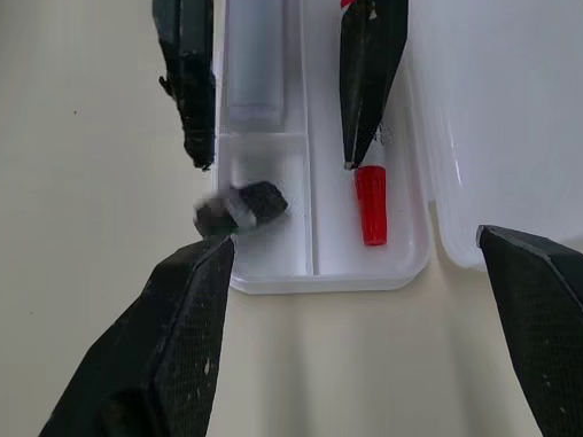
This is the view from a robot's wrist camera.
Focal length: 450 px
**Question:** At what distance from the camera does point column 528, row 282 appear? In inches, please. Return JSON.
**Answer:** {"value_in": 3.1}

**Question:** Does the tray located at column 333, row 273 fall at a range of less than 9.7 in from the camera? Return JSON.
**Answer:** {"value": true}

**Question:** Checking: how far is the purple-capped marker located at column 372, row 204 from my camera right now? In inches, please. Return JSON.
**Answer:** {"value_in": 7.4}

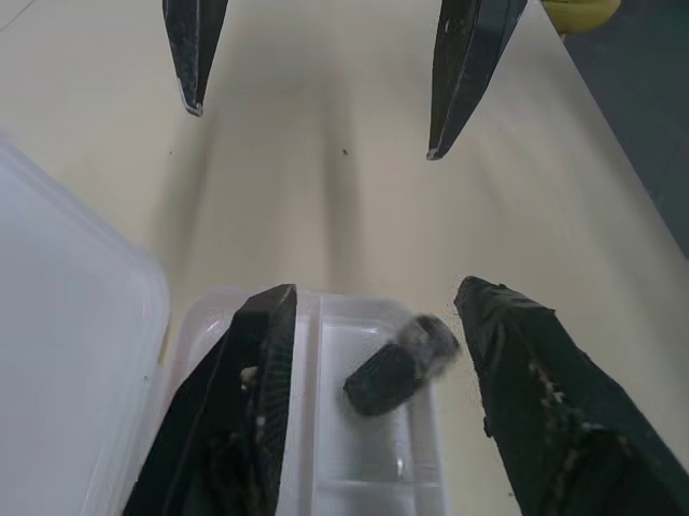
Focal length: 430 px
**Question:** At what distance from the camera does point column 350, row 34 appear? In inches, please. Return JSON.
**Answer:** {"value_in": 11.8}

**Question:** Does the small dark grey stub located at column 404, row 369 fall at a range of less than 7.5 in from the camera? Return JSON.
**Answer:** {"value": true}

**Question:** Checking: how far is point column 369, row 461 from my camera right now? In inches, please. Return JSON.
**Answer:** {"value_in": 5.3}

